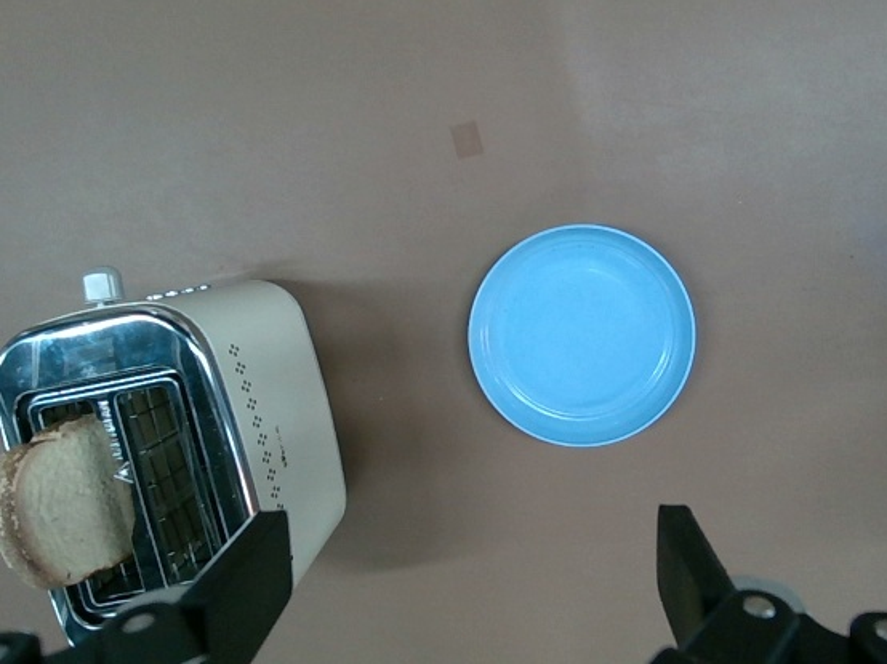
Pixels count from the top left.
> Which way is the toaster seen at (242, 426) from the fingertips, left or right, and how far in cm? Answer in a sentence.
To be in line with the toaster seen at (242, 426), the fingertips should slide 17.4 cm to the left.
> What is the projected distance from the fingertips to the toaster seen at (242, 426) along the approach direction in cm? Answer in a sentence.
The fingertips would draw level with the toaster seen at (242, 426) after a forward move of 24.5 cm.
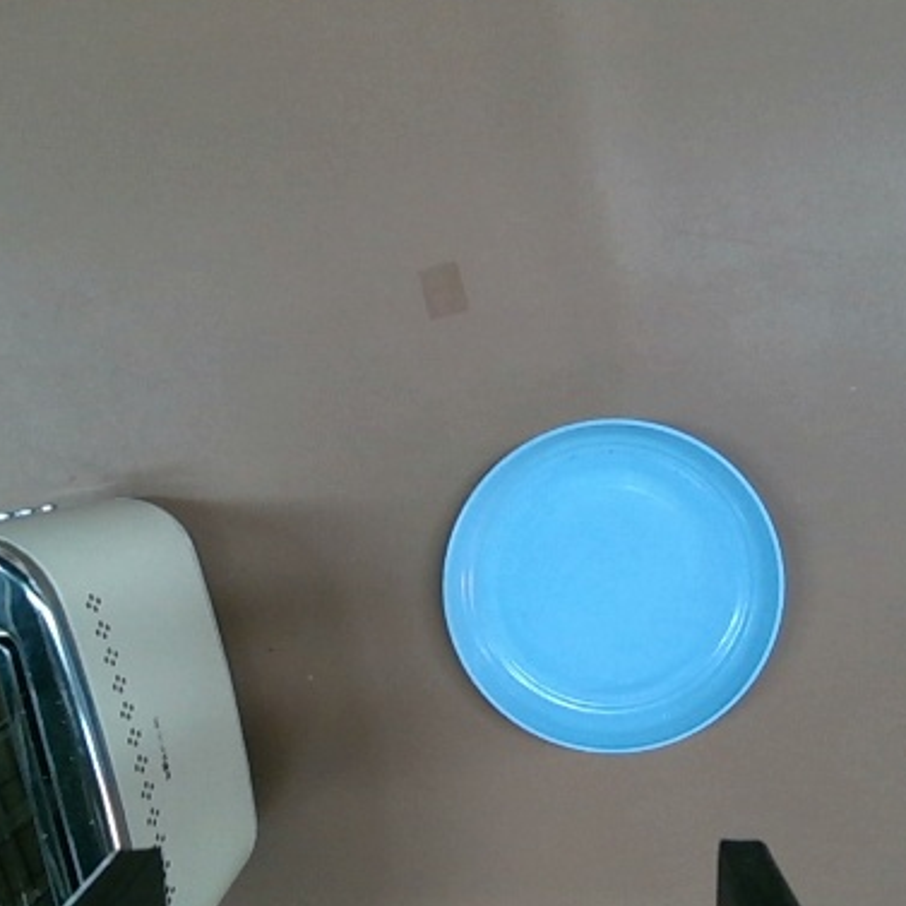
> Which way is the toaster seen at (191, 693) from the fingertips, left or right, and how far in cm? Answer in a sentence.
To be in line with the toaster seen at (191, 693), the fingertips should slide 16.2 cm to the left.
> What is the projected distance from the fingertips to the toaster seen at (191, 693) along the approach direction in cm? Answer in a sentence.
The fingertips would draw level with the toaster seen at (191, 693) after a forward move of 33.6 cm.
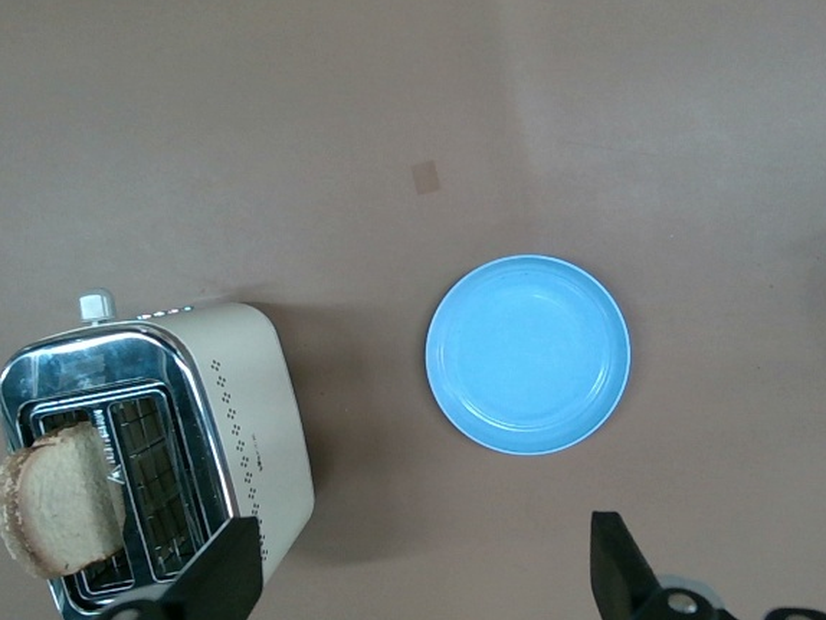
> Which way is the toast seen at (59, 504) from the fingertips, left or right, and how far in cm? Answer in a sentence.
To be in line with the toast seen at (59, 504), the fingertips should slide 27.1 cm to the left.
> What is the projected distance from the fingertips to the toast seen at (59, 504) along the approach direction in cm? Answer in a sentence.
The fingertips would draw level with the toast seen at (59, 504) after a forward move of 21.2 cm.
